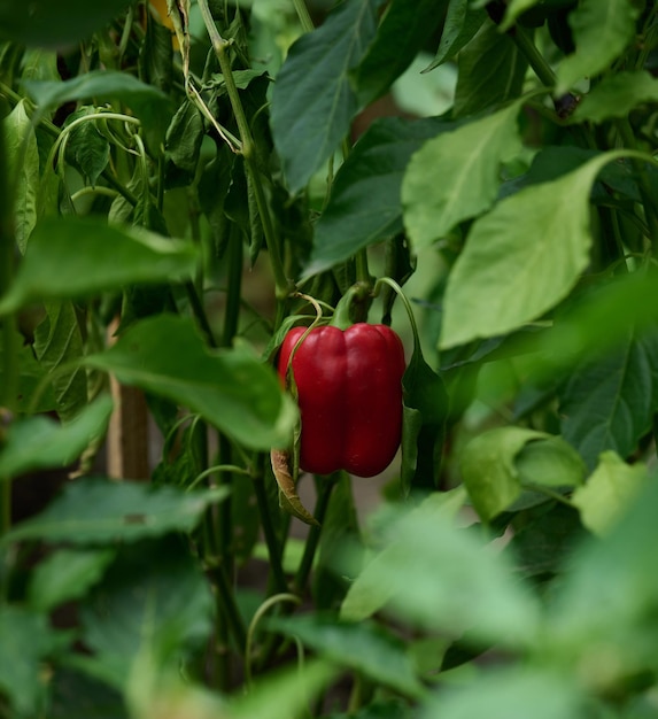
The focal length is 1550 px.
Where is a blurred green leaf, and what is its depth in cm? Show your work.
Location: (202, 379)
Endpoints: (120, 338), (294, 423)
Size in the image = sqrt((294 - 120)**2 + (423 - 338)**2) = 194 px
Real size ~ 8.8 cm
Depth = focal length * real size / size in the image = 1550 * 8.8 / 194 = 70.3 cm
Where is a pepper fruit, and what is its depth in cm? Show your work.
Location: (347, 396)
Endpoints: (338, 327), (357, 476)
Size in the image = sqrt((357 - 338)**2 + (476 - 327)**2) = 150 px
Real size ~ 9.0 cm
Depth = focal length * real size / size in the image = 1550 * 9.0 / 150 = 93.0 cm
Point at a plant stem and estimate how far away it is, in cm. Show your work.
Location: (270, 533)
Endpoints: (258, 468), (281, 592)
Size in the image = sqrt((281 - 258)**2 + (592 - 468)**2) = 126 px
Real size ~ 8.6 cm
Depth = focal length * real size / size in the image = 1550 * 8.6 / 126 = 105.8 cm
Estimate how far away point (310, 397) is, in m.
0.933
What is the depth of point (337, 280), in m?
1.011
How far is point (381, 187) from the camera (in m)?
0.829
